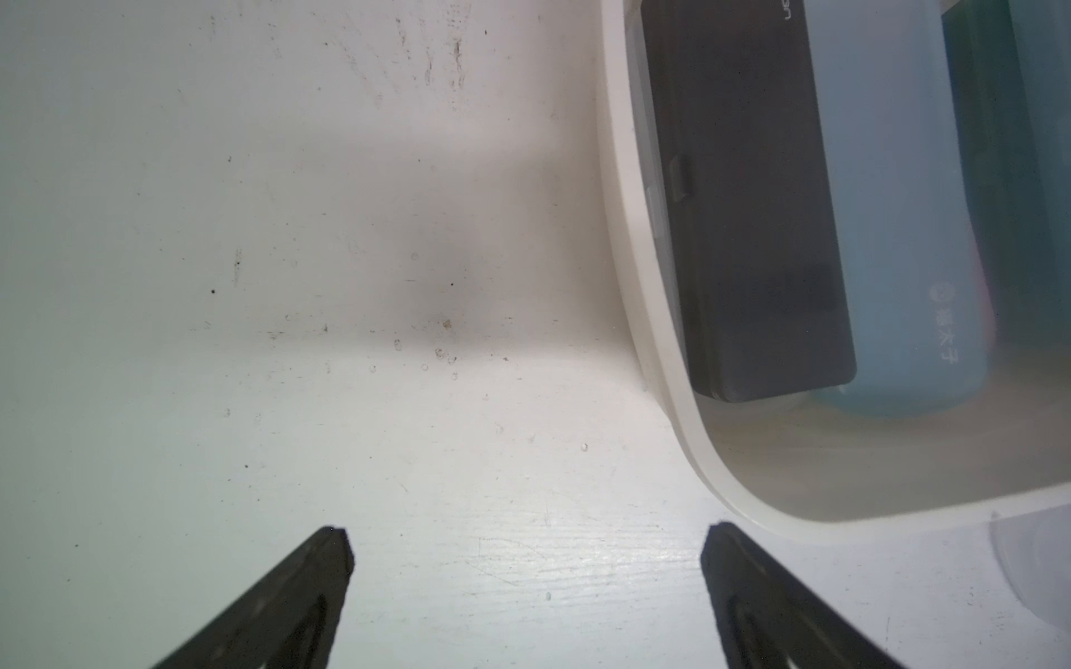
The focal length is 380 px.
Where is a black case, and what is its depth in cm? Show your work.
Position in the image: (742, 151)
Opposite edges: (668, 204), (828, 182)
Span in pixels = √((828 - 668)² + (204 - 182)²) = 162 px
Physical span ≈ 7.5 cm
Depth = focal length × physical span / span in pixels = 380 × 7.5 / 162 = 17.6 cm
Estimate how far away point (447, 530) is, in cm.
19.7
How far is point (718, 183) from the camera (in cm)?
17.1
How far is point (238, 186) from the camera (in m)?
0.192
